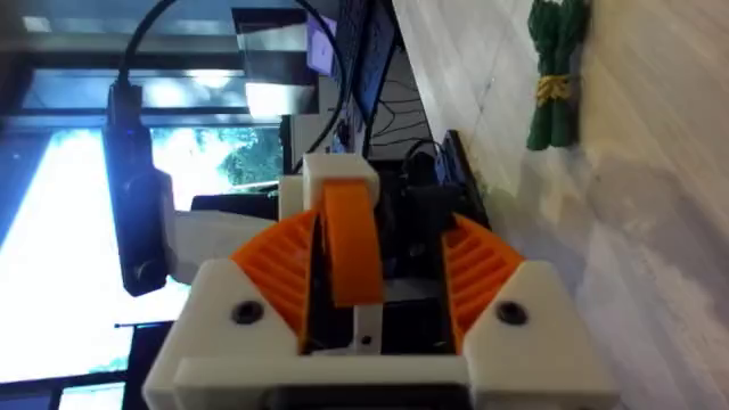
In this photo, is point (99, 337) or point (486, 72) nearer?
point (486, 72)

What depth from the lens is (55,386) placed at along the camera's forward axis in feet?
7.032

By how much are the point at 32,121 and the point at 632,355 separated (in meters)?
4.020

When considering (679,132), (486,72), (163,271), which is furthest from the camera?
(486,72)

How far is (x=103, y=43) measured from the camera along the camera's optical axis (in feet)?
10.126

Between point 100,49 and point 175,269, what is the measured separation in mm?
3565

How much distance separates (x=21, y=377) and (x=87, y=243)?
86.4cm

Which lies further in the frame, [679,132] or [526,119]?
[526,119]

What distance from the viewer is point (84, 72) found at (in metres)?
3.142

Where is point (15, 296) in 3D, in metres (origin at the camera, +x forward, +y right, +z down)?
(2.426, -2.067, 0.572)

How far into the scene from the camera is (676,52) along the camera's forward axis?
0.200m

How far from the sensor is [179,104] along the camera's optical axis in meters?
3.400

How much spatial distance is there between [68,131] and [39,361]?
72.01 inches

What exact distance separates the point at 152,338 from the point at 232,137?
1.973 metres

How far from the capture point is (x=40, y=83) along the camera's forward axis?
3.140m

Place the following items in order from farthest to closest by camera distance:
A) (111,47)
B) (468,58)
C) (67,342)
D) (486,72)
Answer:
(111,47) → (67,342) → (468,58) → (486,72)

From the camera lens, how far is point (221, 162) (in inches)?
135.90

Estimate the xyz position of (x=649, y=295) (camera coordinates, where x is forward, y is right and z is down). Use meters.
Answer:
(0.222, 0.150, 0.052)

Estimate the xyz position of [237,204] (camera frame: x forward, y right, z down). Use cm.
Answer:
(33.7, -10.7, 0.4)

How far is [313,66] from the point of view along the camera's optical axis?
1976 millimetres

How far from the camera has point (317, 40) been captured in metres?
1.822

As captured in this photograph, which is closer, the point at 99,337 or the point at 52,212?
the point at 99,337

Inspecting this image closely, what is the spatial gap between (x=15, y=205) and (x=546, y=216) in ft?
11.561
